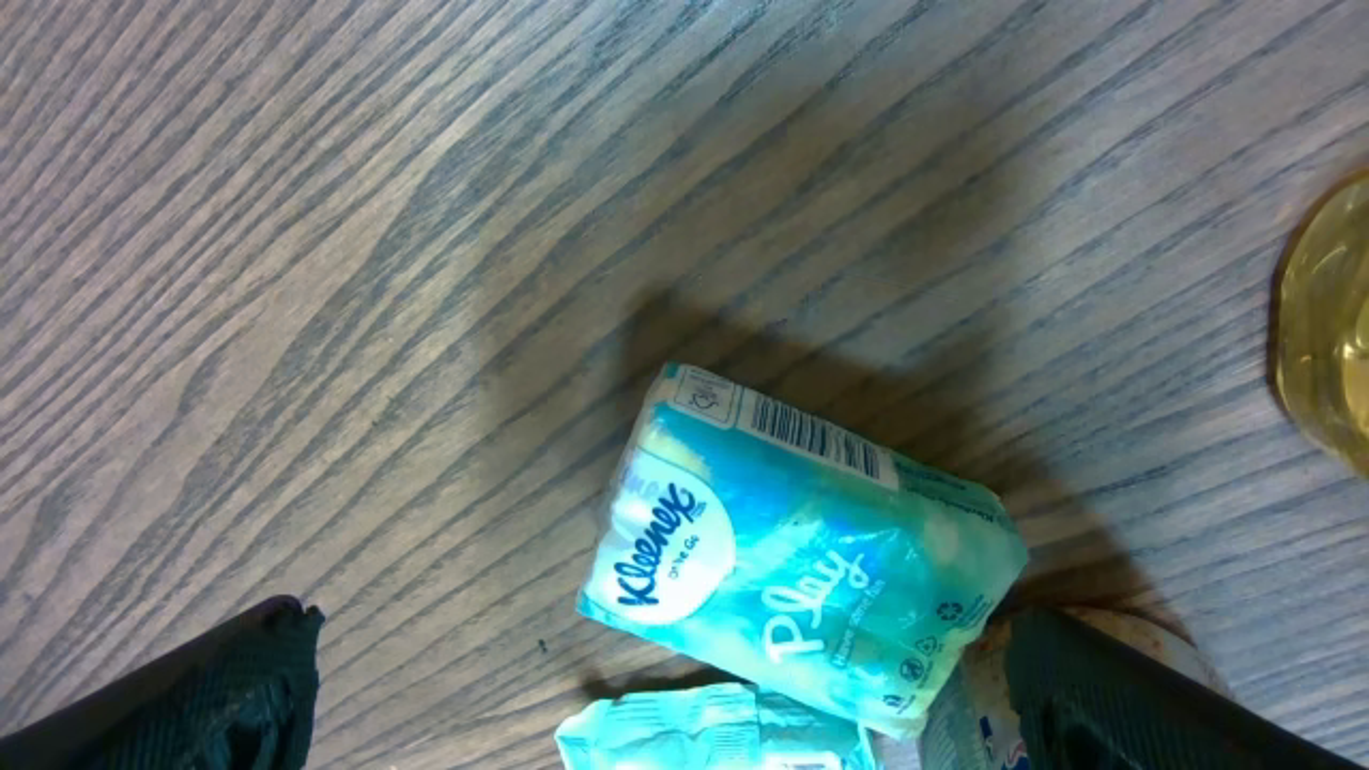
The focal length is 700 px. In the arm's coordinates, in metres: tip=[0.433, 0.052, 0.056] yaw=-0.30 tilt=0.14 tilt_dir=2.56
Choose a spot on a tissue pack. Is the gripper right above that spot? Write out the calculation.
Tissue pack: at (792, 559)
Going straight down, the gripper lands at: (703, 502)
Gap right in the image ≈ 0.017 m
Gap up in the image ≈ -0.010 m
Image right, in the arm's axes = (cos(yaw), sin(yaw)) = (cos(-0.30), sin(-0.30)) = (0.955, -0.296)
Image up, in the arm's axes = (-sin(yaw), cos(yaw)) = (0.296, 0.955)
Move = gap right · image right + gap up · image up = 0.017 · (0.955, -0.296) + (-0.010) · (0.296, 0.955) = (0.013, -0.015) m
Goal = tip + move = (0.433, 0.052) + (0.013, -0.015) = (0.446, 0.037) m
Distance to move = √(0.013² + (-0.015)²) = 0.01985 m
Lined up (within 0.02 m)? 0.01985 < 0.02, so yes
